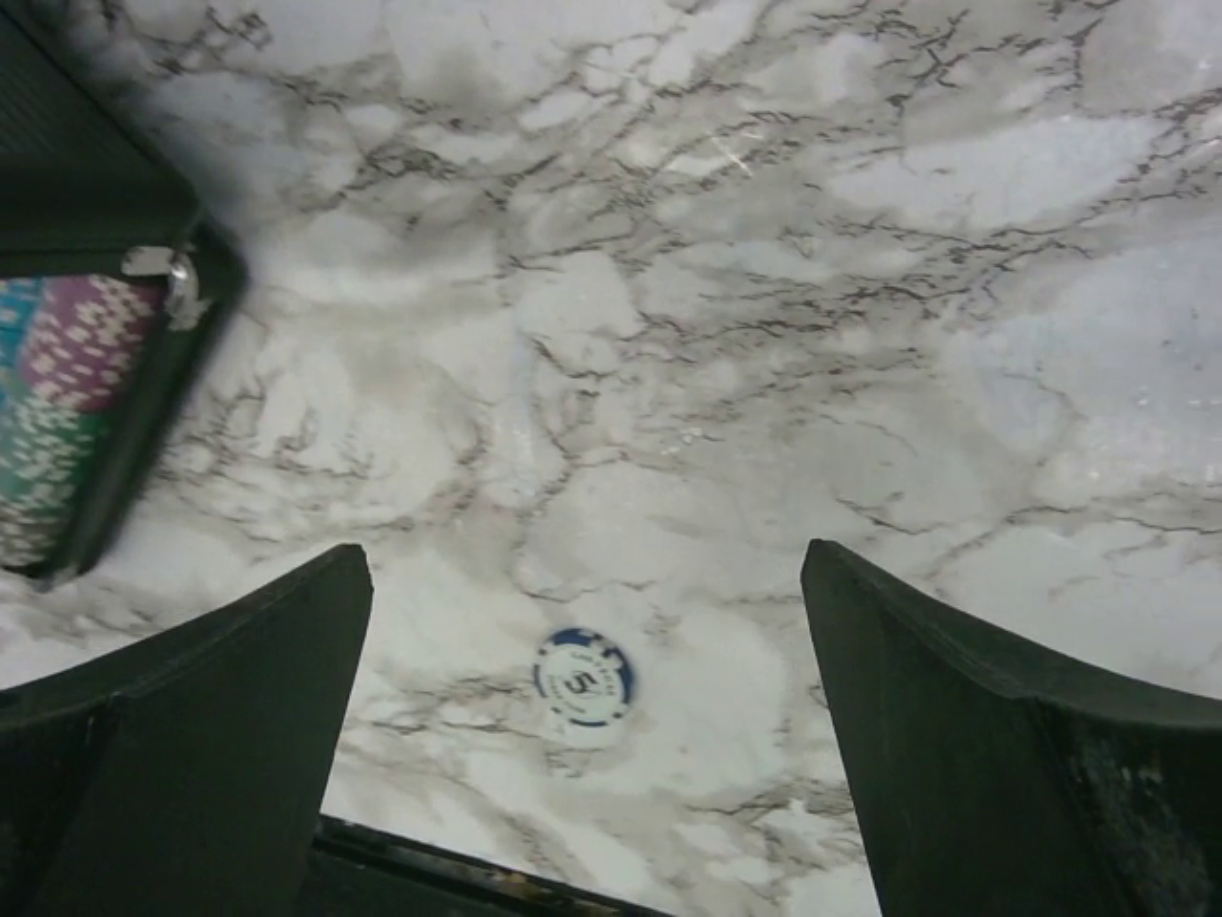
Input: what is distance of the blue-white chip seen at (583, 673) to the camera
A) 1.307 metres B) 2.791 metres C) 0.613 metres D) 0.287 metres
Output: D
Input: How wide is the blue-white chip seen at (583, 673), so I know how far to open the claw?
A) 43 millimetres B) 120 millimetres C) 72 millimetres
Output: A
